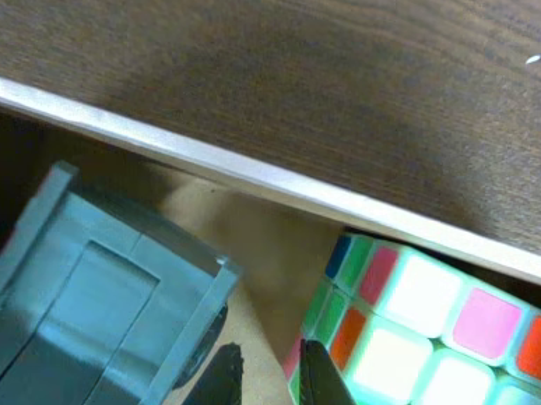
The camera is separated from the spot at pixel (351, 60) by 17.0 cm.
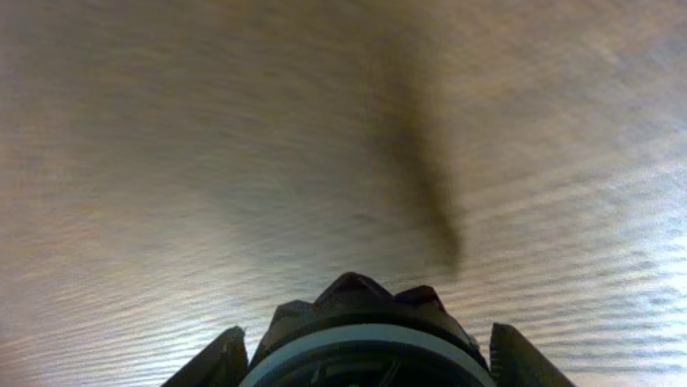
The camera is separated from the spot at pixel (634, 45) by 8.5 cm.
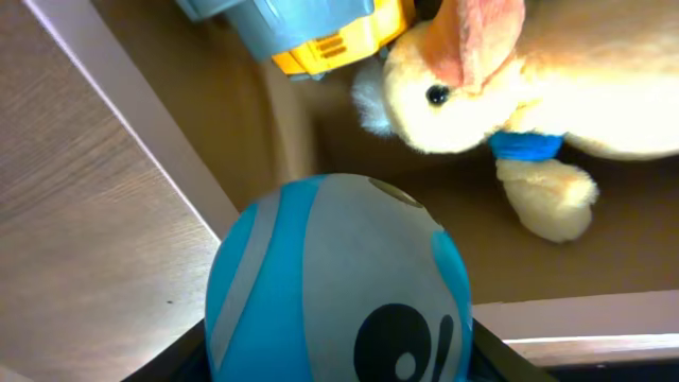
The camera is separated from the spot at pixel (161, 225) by 26.1 cm.
